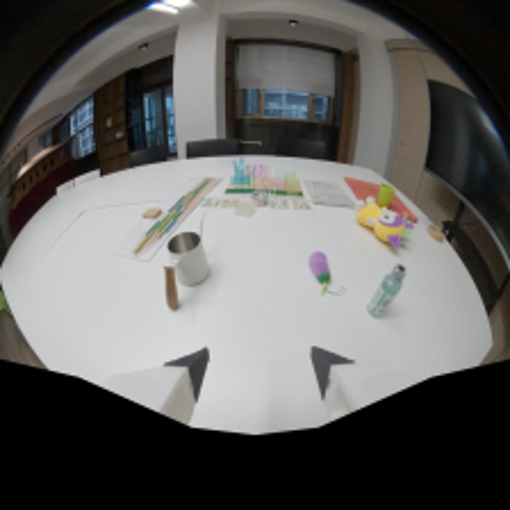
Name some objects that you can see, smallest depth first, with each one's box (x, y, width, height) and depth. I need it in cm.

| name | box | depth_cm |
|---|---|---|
| clear green bottle | [367, 264, 38, 52] | 27.5 |
| metal cup | [168, 232, 41, 55] | 36.7 |
| purple eggplant toy | [310, 250, 20, 46] | 40.1 |
| yellow purple plush toy | [357, 196, 57, 52] | 48.4 |
| white paper sheet | [112, 178, 109, 84] | 50.0 |
| small wooden block | [143, 207, 19, 12] | 61.5 |
| green cup | [378, 184, 16, 23] | 64.3 |
| white paper sheet | [303, 180, 52, 27] | 75.2 |
| orange paper sheet | [344, 178, 75, 45] | 83.6 |
| black chair | [187, 139, 52, 20] | 152.3 |
| black chair | [275, 139, 53, 20] | 159.1 |
| black chair | [130, 146, 38, 22] | 168.4 |

